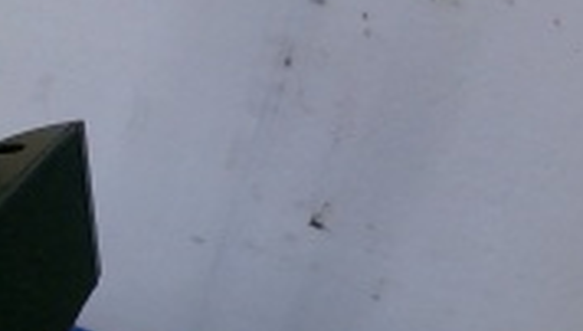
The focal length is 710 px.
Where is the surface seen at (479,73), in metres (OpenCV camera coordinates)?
(0.084, -0.041, 0.313)

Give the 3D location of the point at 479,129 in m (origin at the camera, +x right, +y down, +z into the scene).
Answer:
(0.084, -0.016, 0.313)

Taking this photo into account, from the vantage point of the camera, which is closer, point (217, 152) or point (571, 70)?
point (571, 70)

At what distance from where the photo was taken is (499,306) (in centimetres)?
30.9

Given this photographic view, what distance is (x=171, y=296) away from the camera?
342 mm

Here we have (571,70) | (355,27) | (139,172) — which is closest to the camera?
(571,70)

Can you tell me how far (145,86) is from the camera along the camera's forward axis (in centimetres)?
34.8

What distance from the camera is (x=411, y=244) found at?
318mm

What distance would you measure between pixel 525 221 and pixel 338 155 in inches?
3.44

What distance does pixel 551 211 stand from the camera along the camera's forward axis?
0.306 m

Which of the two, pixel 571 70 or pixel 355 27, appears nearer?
pixel 571 70

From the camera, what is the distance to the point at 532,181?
308 millimetres

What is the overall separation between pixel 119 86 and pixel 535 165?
0.199m

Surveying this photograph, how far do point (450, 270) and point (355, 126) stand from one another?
0.253ft

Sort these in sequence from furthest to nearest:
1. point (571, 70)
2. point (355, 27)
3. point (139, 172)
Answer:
point (139, 172) > point (355, 27) > point (571, 70)

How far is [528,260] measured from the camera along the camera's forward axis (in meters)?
0.307

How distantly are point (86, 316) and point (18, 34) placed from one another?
0.146 metres

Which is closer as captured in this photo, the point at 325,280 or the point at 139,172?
the point at 325,280

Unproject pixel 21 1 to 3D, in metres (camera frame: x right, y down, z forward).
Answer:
(-0.137, -0.084, 0.364)

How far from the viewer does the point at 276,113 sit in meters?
0.333

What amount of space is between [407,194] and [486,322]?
0.065 metres

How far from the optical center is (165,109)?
0.345 meters
